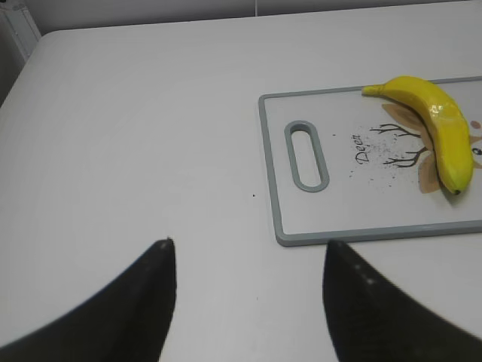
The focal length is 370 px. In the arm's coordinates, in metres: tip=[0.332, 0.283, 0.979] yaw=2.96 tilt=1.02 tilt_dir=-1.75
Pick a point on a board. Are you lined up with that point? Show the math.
Board: pixel (338, 219)
Spot straight below the gripper: below the picture
Error right in the picture ≈ 0.092 m
Error up in the picture ≈ 0.145 m
Picture right, in the arm's axes = (cos(yaw), sin(yaw)) = (cos(2.96), sin(2.96)) = (-0.984, 0.181)
Picture up, in the arm's axes = (-sin(yaw), cos(yaw)) = (-0.181, -0.984)
Move = error right · picture right + error up · picture up = 0.092 · (-0.984, 0.181) + 0.145 · (-0.181, -0.984) = (-0.117, -0.126) m
Goal = tip + move = (0.332, 0.283) + (-0.117, -0.126) = (0.215, 0.157) m
Length of the move = √((-0.117)² + (-0.126)²) = 0.172 m
Lined up (within 0.02 m)? 0.172 ≥ 0.02, so no
